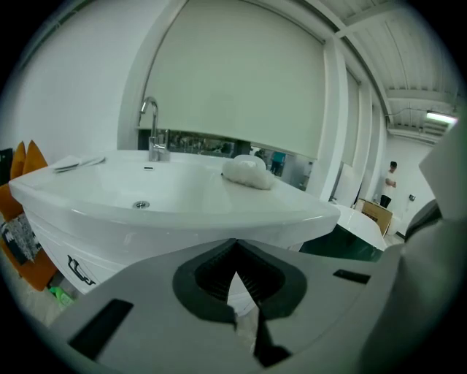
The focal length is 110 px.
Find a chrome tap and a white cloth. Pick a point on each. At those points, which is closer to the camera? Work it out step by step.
Chrome tap: pixel (153, 136), depth ~ 38.9 cm
White cloth: pixel (248, 172), depth ~ 32.0 cm
Comparison: 32.0 < 38.9
Closer: white cloth
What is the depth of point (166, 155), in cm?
44.9
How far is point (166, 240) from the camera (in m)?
0.102
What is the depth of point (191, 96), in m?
0.552
